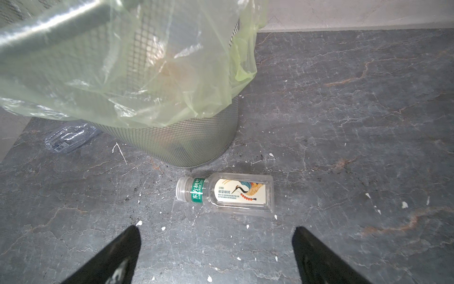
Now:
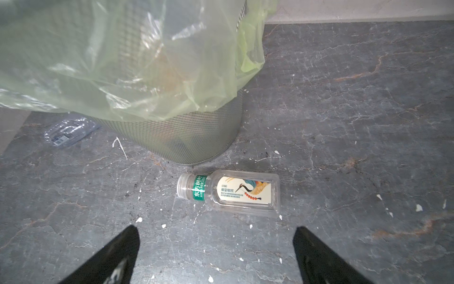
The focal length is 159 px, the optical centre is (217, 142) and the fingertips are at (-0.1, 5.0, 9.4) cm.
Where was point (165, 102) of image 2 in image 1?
[166, 110]
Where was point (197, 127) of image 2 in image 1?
[195, 132]
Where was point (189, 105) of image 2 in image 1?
[188, 112]
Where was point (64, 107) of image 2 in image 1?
[75, 116]
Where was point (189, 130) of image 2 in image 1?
[188, 135]
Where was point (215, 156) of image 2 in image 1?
[212, 159]
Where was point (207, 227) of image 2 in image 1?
[206, 229]
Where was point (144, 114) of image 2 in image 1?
[147, 121]
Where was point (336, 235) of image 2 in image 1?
[329, 233]
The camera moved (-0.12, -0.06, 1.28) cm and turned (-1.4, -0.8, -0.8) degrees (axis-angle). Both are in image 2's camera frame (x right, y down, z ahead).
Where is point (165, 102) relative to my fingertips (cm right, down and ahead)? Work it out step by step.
Match in image 1: (166, 110)
Lens distortion: small
Corrected for the turn = (166, 110) rotated by (1.4, 0.8, 0.8) degrees = (169, 105)
Shift in x = 169 - 165 = 4 px, too small to triangulate
Estimated depth ~ 11.3 cm
Right of the camera ~ -3.7 cm
Down from the camera ~ -2.6 cm
Offset = (right, down, depth) - fingertips = (-3.7, -2.6, 11.3) - (-0.1, 5.0, 9.4) = (-3.6, -7.6, 1.9) cm
Between the fingers? no
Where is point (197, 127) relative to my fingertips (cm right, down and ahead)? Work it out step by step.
Match in image 1: (195, 132)
Lens distortion: small
Corrected for the turn = (195, 132) rotated by (1.4, 0.8, 0.8) degrees = (197, 128)
Shift in y = 128 - 127 = 1 px, too small to triangulate
Estimated depth ~ 19.8 cm
Right of the camera ~ -2.5 cm
Down from the camera ~ -1.7 cm
Offset = (right, down, depth) - fingertips = (-2.5, -1.7, 19.8) - (-0.1, 5.0, 9.4) = (-2.4, -6.7, 10.4) cm
Between the fingers? no
